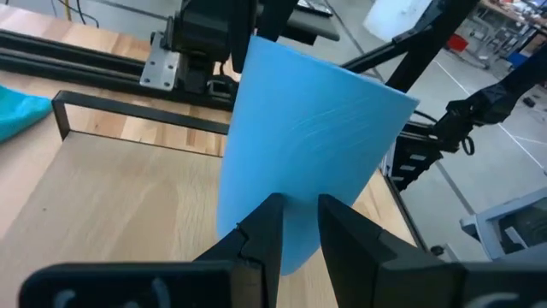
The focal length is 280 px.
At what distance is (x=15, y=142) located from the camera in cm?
32.4

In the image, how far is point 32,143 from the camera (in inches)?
13.05

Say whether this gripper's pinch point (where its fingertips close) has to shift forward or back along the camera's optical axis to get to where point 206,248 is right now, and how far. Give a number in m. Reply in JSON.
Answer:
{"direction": "forward", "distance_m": 0.064}

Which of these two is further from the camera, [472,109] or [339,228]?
[472,109]

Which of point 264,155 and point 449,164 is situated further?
point 449,164

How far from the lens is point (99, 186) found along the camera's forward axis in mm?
175

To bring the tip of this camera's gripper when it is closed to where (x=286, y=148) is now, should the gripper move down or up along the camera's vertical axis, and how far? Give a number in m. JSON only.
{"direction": "up", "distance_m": 0.022}

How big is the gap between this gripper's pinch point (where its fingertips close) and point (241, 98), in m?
0.051

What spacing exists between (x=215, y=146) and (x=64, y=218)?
28.5 cm

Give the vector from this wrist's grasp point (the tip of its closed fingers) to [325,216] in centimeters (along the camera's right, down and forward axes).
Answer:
(0.6, 0.1, -1.9)

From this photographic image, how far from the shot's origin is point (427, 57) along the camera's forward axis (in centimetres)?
46.7

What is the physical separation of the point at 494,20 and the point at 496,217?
5.219m

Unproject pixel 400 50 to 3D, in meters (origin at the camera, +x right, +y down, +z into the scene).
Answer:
(0.214, -0.184, 0.472)

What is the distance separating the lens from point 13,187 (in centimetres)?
29.1

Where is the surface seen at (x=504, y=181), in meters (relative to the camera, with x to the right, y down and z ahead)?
(2.001, 0.216, 2.395)

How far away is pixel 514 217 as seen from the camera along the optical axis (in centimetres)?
106.7

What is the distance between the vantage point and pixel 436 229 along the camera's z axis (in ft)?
5.517

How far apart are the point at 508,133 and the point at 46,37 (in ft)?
13.718

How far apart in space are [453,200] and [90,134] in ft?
7.422

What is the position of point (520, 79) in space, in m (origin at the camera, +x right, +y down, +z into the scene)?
(0.479, -0.153, 0.536)

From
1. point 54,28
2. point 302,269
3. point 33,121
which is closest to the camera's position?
point 302,269

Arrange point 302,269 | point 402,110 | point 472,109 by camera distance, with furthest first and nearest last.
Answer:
point 472,109, point 302,269, point 402,110

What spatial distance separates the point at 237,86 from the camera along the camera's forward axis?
19.63 inches

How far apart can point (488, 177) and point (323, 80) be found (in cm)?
291.1

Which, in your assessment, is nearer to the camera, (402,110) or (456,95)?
(402,110)

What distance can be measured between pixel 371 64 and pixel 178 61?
0.332 metres

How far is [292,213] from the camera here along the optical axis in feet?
0.395
